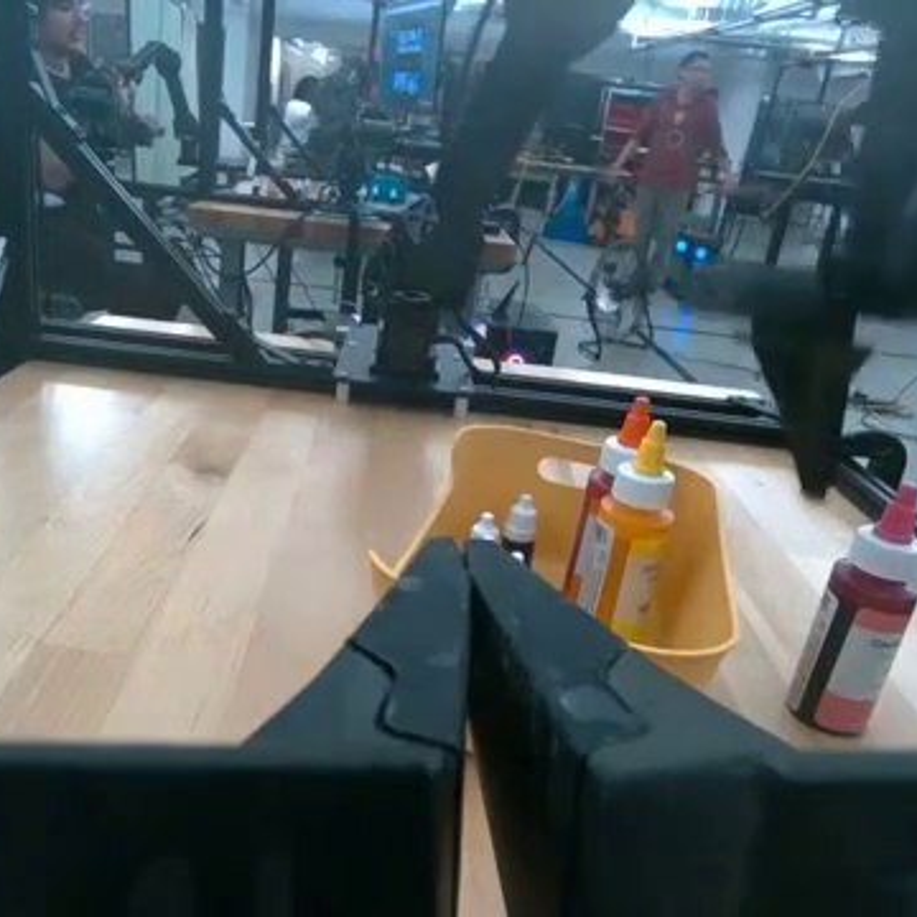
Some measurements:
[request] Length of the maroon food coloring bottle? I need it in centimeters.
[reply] 11.9
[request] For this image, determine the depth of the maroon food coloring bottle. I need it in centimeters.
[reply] 36.3
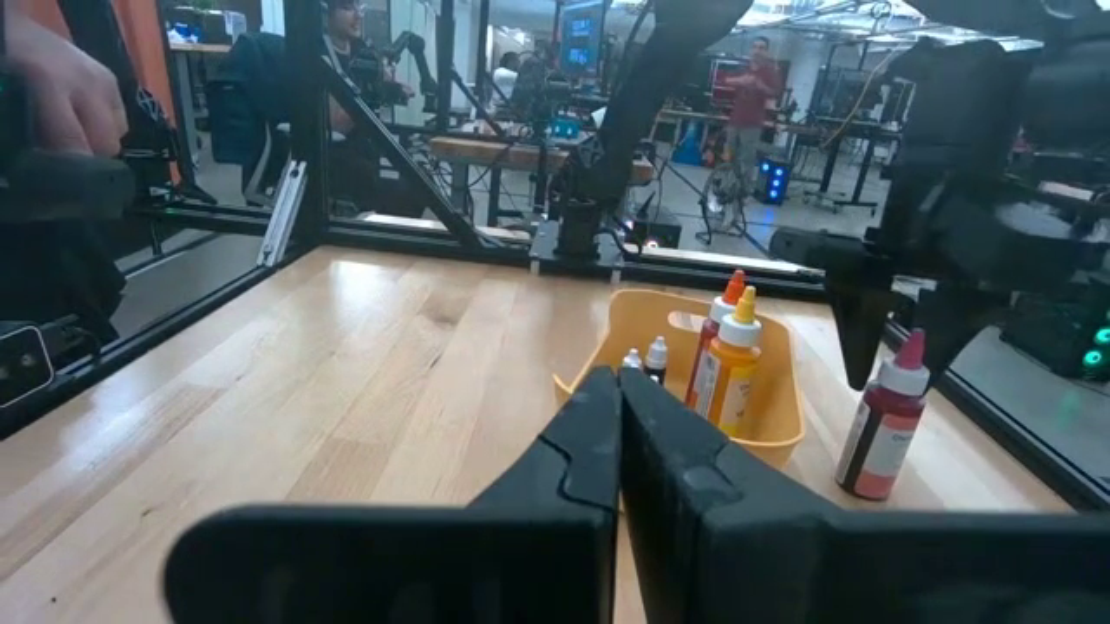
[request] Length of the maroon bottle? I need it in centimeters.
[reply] 12.1
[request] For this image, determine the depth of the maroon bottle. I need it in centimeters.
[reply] 36.0
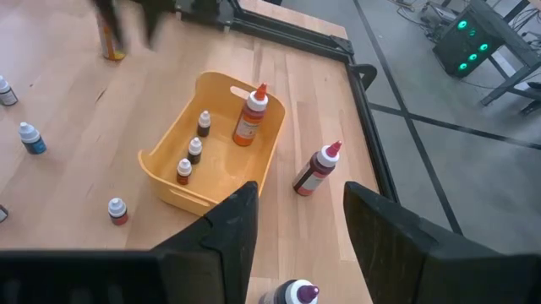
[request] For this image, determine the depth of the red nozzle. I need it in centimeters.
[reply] 37.9
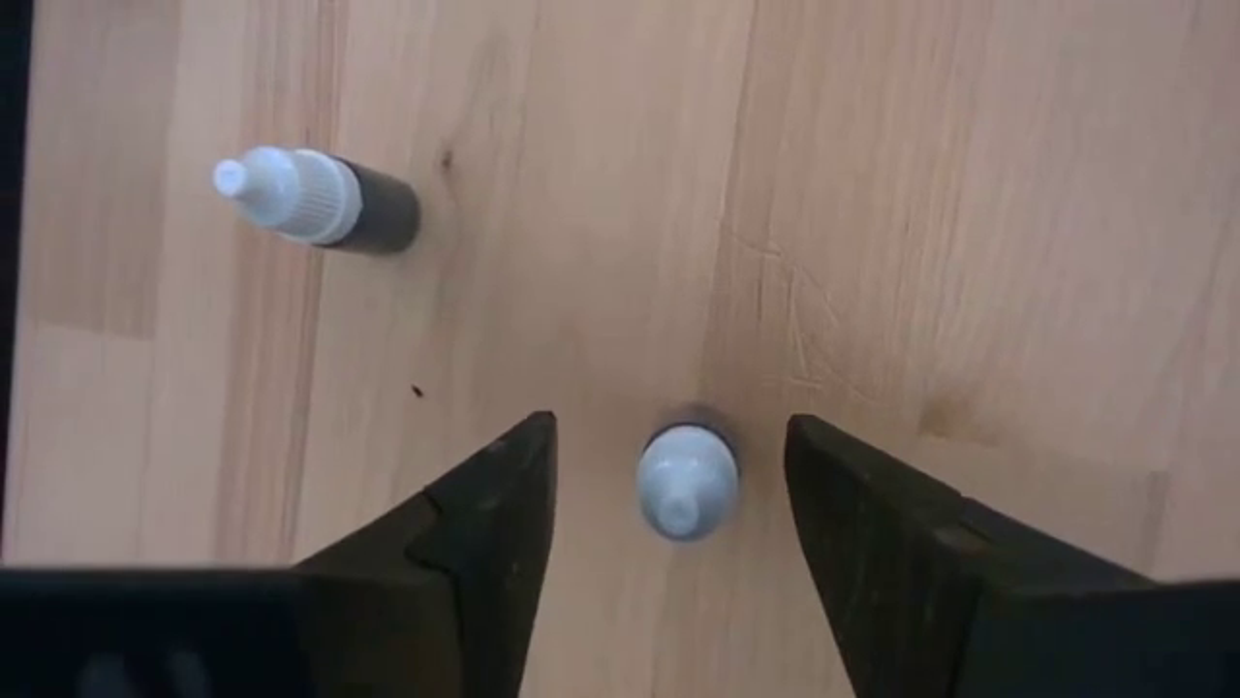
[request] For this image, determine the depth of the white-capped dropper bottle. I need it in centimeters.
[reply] 9.5
